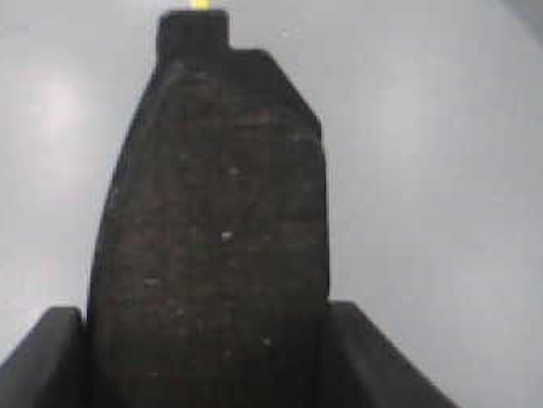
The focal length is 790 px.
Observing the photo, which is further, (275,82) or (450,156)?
(450,156)

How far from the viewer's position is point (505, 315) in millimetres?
1539

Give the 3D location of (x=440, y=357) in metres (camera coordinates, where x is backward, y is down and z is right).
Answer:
(-1.452, 0.270, 0.297)

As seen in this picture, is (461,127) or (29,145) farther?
(461,127)

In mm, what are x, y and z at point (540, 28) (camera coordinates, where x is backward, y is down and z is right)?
(-2537, -553, 837)

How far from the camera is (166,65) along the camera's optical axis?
0.381 ft

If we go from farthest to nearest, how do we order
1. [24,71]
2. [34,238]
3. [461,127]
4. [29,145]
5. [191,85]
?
1. [24,71]
2. [461,127]
3. [29,145]
4. [34,238]
5. [191,85]

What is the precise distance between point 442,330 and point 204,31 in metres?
1.44

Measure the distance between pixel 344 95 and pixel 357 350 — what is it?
2.10m

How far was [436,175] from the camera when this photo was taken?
188.8 cm

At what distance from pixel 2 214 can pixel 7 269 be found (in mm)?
183

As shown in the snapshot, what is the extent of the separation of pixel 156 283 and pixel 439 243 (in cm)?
162.3

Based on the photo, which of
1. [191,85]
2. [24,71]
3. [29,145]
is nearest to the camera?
[191,85]

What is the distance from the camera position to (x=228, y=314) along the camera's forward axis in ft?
0.38

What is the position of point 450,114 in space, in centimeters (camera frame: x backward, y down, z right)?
(-211.1, -23.5, 46.6)

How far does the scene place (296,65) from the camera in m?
2.29

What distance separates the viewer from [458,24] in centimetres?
254.9

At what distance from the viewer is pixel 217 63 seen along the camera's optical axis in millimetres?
118

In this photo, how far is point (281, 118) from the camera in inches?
4.60

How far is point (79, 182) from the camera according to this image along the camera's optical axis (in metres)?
1.81

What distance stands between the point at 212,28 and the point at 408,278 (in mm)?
1519

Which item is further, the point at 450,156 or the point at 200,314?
the point at 450,156

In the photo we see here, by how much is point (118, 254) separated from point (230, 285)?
17 mm
